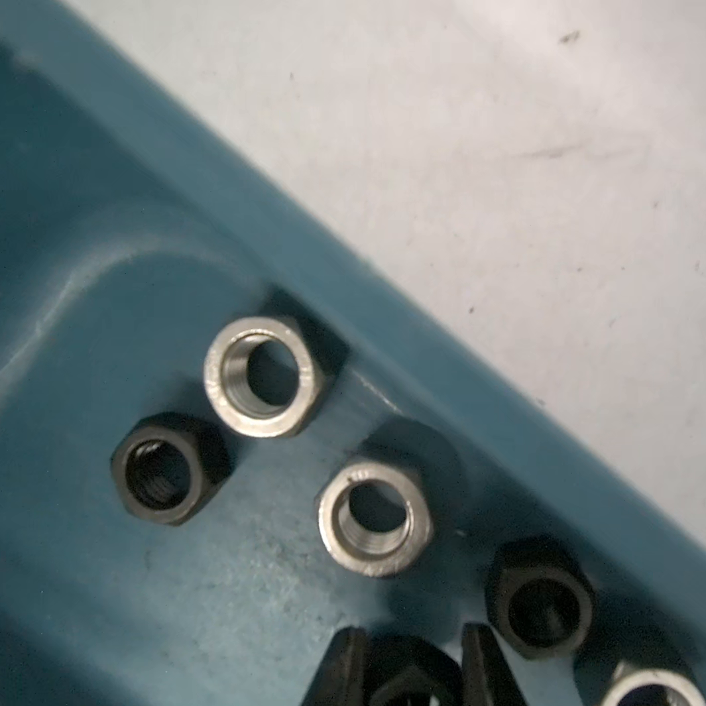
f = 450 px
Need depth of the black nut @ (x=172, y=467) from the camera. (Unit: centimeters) The z-distance from the camera to the black nut @ (x=172, y=467) is 10.4 cm.
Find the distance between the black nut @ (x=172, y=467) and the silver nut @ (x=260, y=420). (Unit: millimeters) The distance of the black nut @ (x=172, y=467) from the silver nut @ (x=260, y=420) is about 29 mm.
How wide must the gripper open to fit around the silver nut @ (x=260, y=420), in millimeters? Measured across, the silver nut @ (x=260, y=420) comes to 23 mm.
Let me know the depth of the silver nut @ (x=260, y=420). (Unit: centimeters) The silver nut @ (x=260, y=420) lies at roughly 9.2 cm from the camera.
